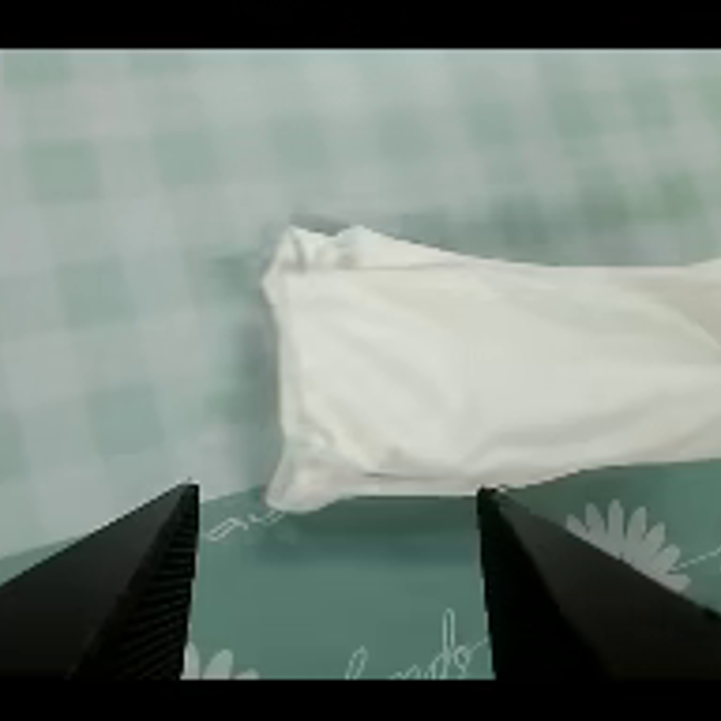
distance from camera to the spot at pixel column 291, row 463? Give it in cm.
Somewhere near 53.0 cm.
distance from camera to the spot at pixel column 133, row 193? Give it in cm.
Somewhere near 55.7 cm.
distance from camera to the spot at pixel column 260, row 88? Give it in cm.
Somewhere near 60.7 cm.
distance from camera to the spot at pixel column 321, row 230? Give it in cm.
Somewhere near 59.8 cm.
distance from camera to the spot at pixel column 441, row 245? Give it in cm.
Somewhere near 62.9 cm.
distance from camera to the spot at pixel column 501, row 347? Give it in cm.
Somewhere near 52.4 cm.
